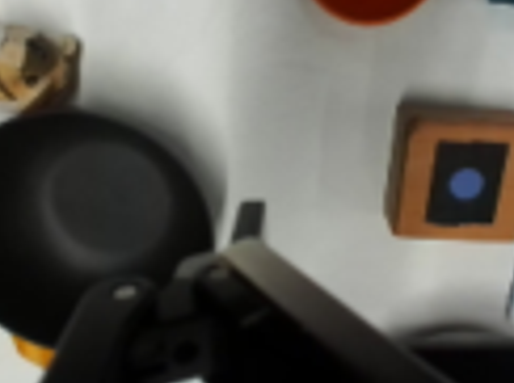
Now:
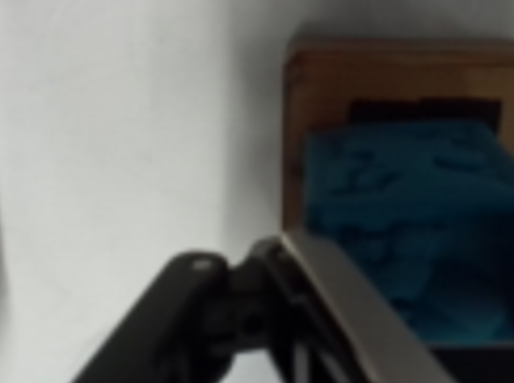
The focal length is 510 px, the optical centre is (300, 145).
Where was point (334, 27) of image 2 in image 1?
[422, 100]
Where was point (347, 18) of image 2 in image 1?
[429, 96]
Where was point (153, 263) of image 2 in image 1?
[309, 222]
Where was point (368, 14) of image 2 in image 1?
[440, 94]
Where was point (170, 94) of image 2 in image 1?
[332, 130]
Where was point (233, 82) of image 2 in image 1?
[366, 125]
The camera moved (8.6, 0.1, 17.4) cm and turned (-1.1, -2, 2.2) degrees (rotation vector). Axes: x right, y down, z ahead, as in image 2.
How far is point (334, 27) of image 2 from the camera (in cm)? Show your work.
Match in image 1: (422, 100)
Lens distortion: small
Without the rotation = (422, 100) rotated by (1.1, 2, -2.2) degrees = (439, 85)
Disparity in x = 439 - 334 = 105 px
Pixels from centre = 439 - 300 = 139 px
Depth = (focal length * move right - pixels from centre * move ahead) / disparity = (510 * 8.6 - 139 * 17.4) / 105 = (4386 - 2418.6) / 105 = 1967.4 / 105 = 18.7 cm
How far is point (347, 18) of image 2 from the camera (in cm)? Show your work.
Match in image 1: (429, 96)
Lens distortion: small
Without the rotation = (429, 96) rotated by (1.1, 2, -2.2) degrees = (446, 80)
Disparity in x = 446 - 347 = 99 px
Pixels from centre = 446 - 300 = 146 px
Depth = (focal length * move right - pixels from centre * move ahead) / disparity = (510 * 8.6 - 146 * 17.4) / 99 = (4386 - 2540.4) / 99 = 1845.6 / 99 = 18.6 cm
